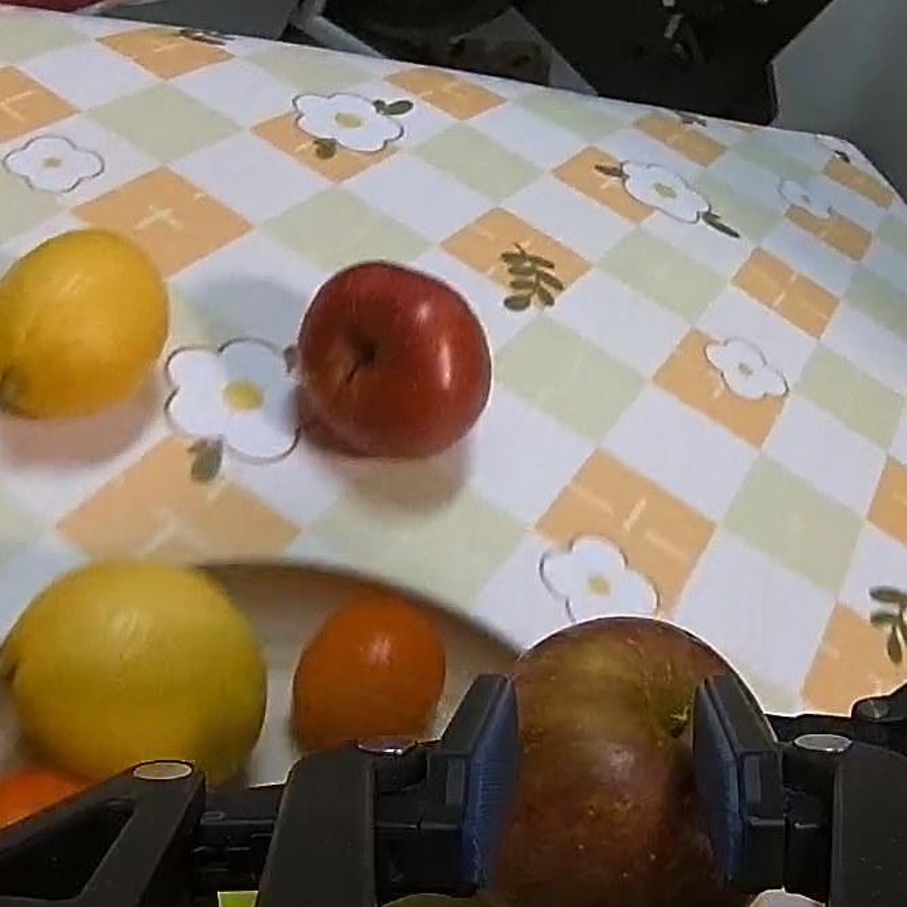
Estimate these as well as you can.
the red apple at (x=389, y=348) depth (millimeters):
309
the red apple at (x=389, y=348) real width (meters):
0.063
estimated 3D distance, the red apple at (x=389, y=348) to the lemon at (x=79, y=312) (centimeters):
9.6
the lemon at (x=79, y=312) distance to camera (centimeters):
26.5
